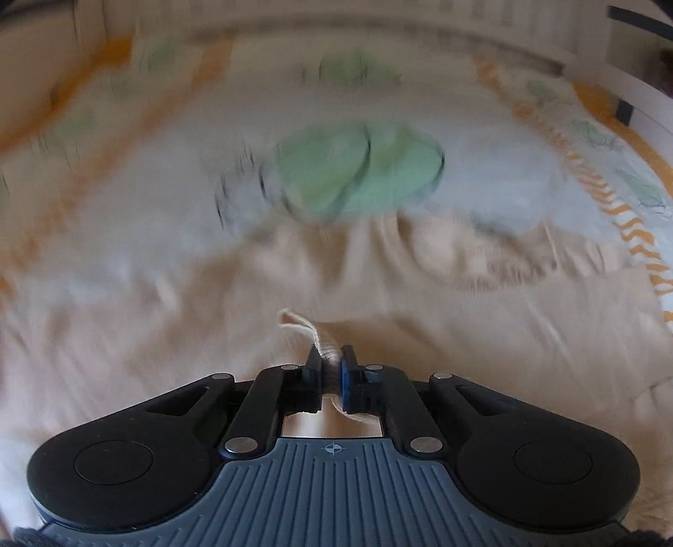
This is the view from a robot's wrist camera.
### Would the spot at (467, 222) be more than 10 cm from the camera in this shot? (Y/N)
Y.

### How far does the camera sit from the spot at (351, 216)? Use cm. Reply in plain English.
Roughly 29.3 cm.

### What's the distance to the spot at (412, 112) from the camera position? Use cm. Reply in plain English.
Somewhere near 49.2 cm.

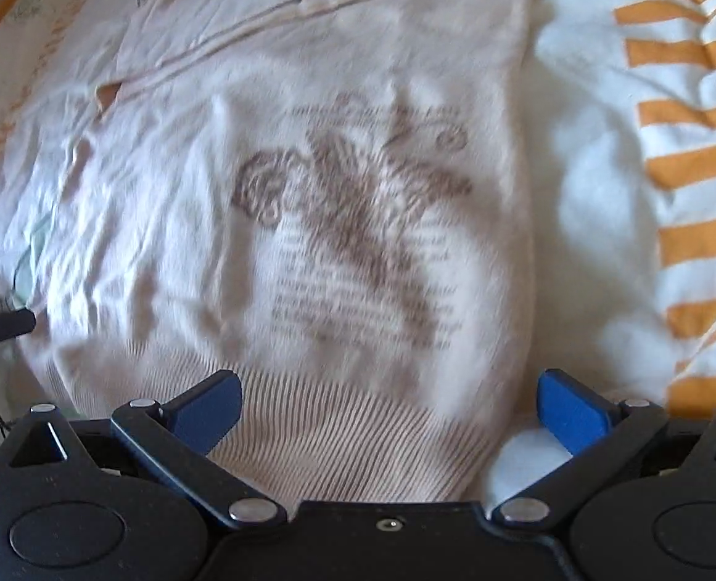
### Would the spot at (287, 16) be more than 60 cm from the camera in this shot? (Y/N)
N.

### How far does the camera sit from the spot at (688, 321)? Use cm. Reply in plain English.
Roughly 13.3 cm.

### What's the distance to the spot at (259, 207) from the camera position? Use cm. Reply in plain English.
Somewhere near 22.2 cm.

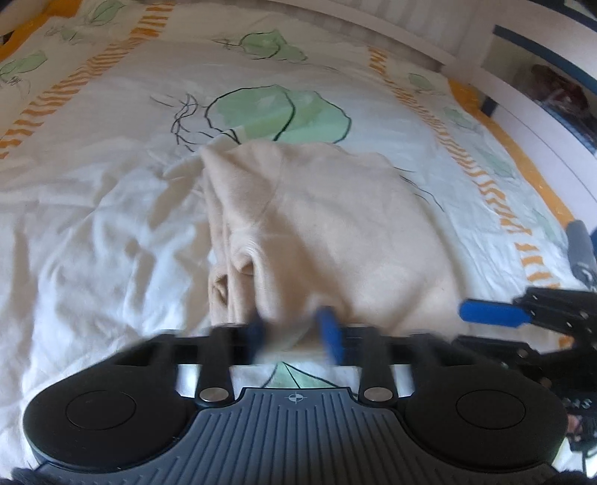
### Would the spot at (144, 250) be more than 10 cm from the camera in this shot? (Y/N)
Y.

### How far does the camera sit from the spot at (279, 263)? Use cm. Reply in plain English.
Roughly 14.7 cm.

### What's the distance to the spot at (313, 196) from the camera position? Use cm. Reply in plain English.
Somewhere near 21.0 cm.

